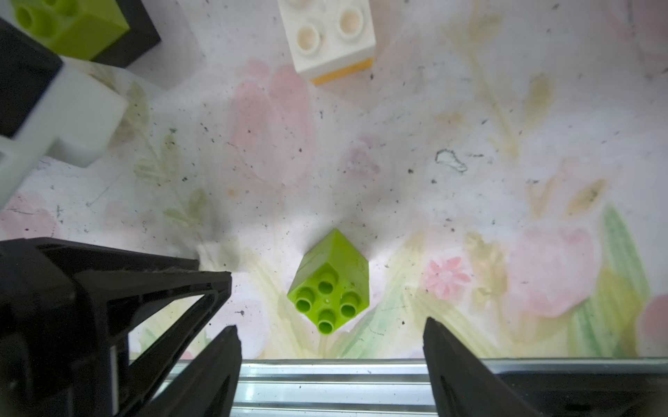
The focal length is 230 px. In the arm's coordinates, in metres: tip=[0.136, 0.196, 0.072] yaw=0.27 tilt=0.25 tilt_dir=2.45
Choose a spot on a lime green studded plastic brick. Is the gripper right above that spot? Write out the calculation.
Lime green studded plastic brick: at (328, 294)
Spot straight below the gripper: (338, 302)
Gap right in the image ≈ -0.005 m
Gap up in the image ≈ 0.004 m
Image right, in the arm's axes = (cos(yaw), sin(yaw)) = (cos(0.27), sin(0.27)) = (0.964, 0.267)
Image up, in the arm's axes = (-sin(yaw), cos(yaw)) = (-0.267, 0.964)
Move = gap right × image right + gap up × image up = -0.005 × (0.964, 0.267) + 0.004 × (-0.267, 0.964) = (-0.006, 0.003) m
New position = tip + move = (0.136, 0.196) + (-0.006, 0.003) = (0.130, 0.199) m
Length of the move = √((-0.006)² + 0.003²) = 0.007 m
Lined up (within 0.02 m)? 0.007 < 0.02, so yes
